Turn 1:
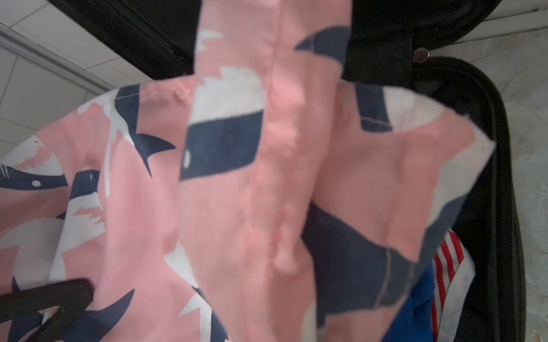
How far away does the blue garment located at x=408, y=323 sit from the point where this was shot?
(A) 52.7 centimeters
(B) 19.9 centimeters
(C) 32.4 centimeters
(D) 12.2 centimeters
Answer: B
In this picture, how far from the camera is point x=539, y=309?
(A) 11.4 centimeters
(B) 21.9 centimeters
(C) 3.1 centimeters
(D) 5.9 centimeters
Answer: B
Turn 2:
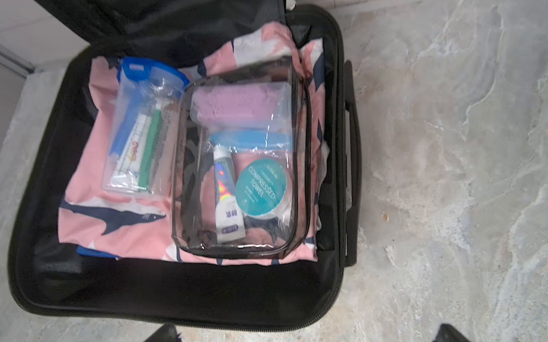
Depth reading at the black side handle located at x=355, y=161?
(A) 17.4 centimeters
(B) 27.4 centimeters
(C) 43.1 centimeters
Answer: B
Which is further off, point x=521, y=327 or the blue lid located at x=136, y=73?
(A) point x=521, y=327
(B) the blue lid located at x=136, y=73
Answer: B
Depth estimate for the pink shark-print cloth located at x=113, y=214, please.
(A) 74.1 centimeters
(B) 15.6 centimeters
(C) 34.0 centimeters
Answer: C
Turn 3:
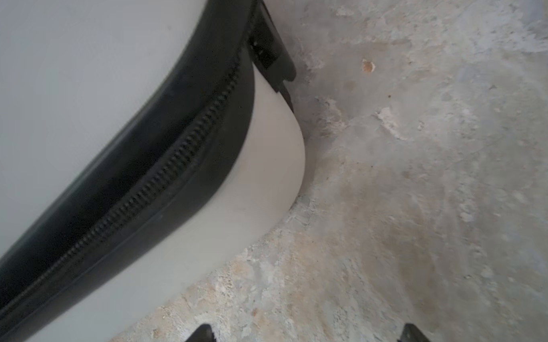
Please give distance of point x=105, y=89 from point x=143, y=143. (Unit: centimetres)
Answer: 1.6 centimeters.
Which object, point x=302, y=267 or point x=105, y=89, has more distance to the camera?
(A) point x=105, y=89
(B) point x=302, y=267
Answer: B
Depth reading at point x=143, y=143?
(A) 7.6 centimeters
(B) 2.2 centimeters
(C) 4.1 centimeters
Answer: A
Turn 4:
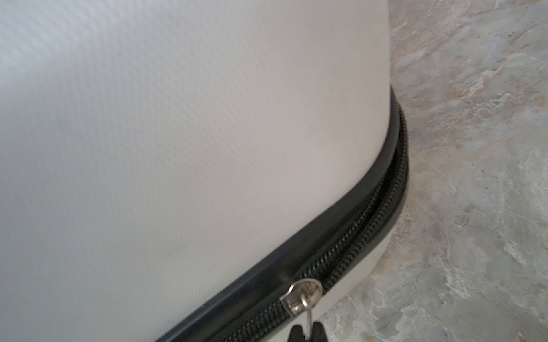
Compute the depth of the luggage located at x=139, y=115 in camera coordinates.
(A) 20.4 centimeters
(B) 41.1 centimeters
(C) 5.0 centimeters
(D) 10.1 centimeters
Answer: C
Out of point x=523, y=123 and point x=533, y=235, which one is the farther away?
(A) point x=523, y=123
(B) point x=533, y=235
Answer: A
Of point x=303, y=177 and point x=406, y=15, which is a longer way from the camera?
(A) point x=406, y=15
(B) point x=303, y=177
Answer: A
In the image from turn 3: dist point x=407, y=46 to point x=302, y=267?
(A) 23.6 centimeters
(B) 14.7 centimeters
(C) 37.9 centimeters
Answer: B
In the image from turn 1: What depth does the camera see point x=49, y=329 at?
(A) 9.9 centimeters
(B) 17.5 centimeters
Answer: B
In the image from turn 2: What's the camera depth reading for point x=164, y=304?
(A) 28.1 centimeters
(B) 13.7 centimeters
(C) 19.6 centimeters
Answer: A
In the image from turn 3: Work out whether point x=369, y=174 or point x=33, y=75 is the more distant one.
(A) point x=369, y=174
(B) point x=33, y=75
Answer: A
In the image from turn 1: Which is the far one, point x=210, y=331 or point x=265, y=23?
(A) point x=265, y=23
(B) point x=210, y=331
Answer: B
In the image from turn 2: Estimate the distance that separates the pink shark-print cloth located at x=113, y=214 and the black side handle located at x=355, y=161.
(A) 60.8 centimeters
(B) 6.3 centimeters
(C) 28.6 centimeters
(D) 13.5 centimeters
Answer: C
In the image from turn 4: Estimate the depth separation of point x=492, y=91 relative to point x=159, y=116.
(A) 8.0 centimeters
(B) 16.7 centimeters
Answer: B
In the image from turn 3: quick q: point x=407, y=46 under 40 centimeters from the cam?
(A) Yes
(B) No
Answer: A
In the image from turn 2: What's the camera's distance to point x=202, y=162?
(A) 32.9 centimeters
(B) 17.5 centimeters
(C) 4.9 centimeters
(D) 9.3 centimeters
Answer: A
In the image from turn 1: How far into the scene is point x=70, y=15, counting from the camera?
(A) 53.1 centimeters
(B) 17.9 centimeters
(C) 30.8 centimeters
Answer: C
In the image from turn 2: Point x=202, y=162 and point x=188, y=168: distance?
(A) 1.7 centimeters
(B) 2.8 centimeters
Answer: A
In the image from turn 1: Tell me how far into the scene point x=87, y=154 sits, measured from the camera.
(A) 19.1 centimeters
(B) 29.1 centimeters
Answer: A
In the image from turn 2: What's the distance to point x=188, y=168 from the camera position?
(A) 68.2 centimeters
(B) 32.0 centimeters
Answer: B
